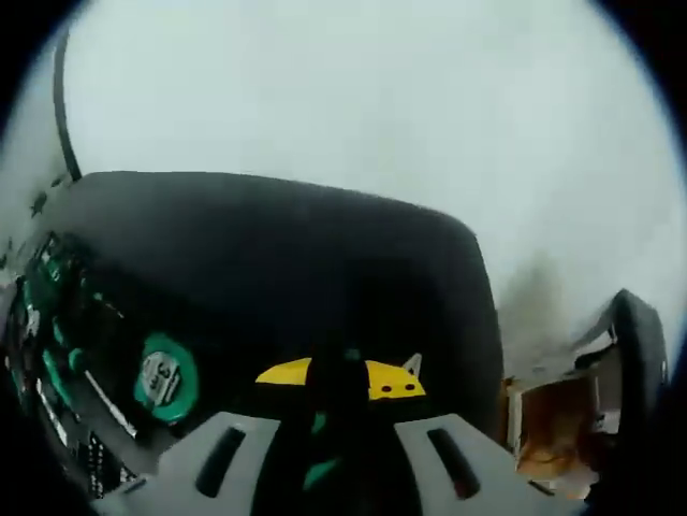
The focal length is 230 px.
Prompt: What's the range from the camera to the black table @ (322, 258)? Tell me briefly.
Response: I'd say 0.201 meters.

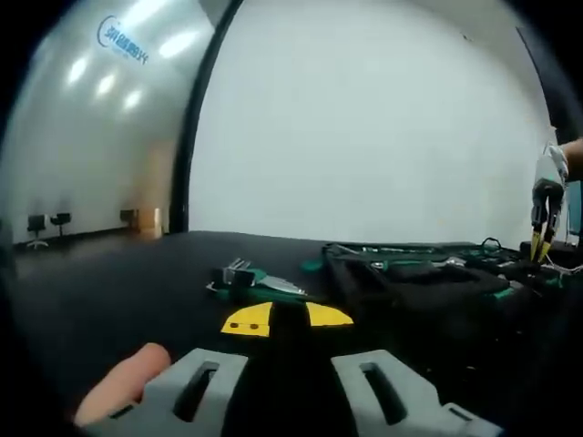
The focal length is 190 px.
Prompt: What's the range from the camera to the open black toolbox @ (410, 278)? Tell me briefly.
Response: I'd say 0.194 meters.

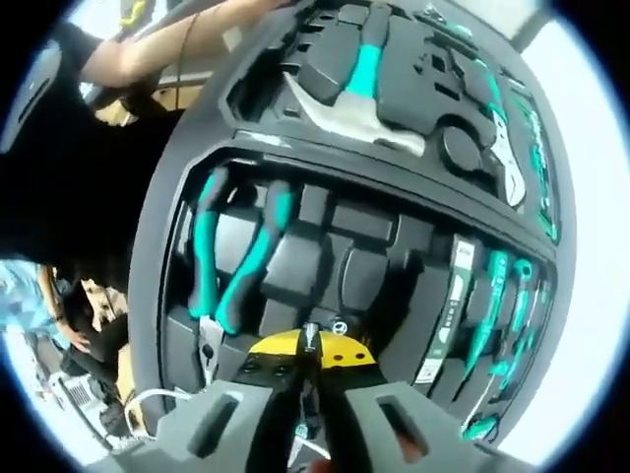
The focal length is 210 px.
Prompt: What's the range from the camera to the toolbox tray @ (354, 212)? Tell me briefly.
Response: I'd say 0.137 meters.

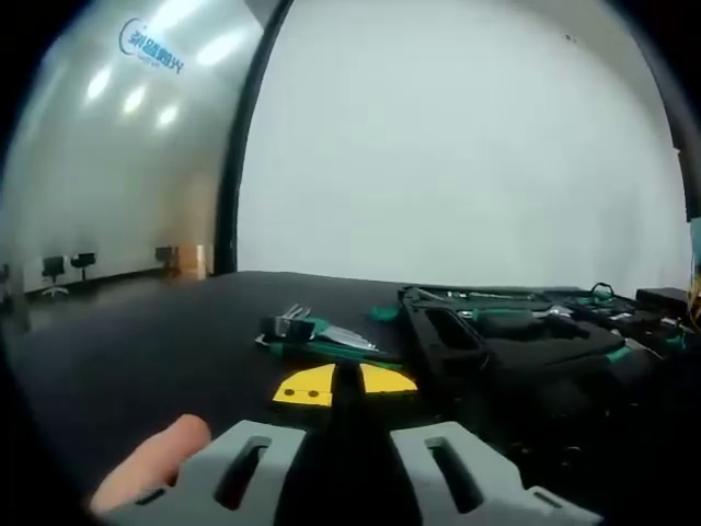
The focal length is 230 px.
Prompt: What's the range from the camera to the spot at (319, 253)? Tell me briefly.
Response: I'd say 0.642 meters.

